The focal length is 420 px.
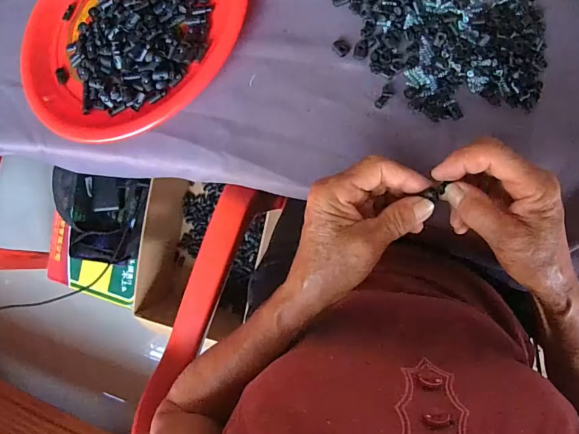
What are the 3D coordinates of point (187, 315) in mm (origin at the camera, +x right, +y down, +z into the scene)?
(-105, 99, 413)

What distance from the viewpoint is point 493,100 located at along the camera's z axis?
13.45 inches

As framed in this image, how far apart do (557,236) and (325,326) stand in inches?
6.73

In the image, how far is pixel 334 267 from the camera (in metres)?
0.256

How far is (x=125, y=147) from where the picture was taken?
15.43 inches

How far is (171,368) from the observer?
40.2 cm

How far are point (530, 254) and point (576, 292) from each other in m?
0.061

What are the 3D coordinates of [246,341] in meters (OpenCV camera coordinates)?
(-0.033, 0.092, 0.300)

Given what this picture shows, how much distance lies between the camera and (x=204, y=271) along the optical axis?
413 mm

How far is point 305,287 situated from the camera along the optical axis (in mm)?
264

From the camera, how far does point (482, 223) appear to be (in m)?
0.239

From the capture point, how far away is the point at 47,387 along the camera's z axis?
1024 mm

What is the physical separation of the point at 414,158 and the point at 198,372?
0.264 meters

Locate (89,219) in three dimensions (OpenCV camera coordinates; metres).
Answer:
(-0.437, -0.010, 0.845)

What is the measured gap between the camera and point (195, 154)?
1.259 feet
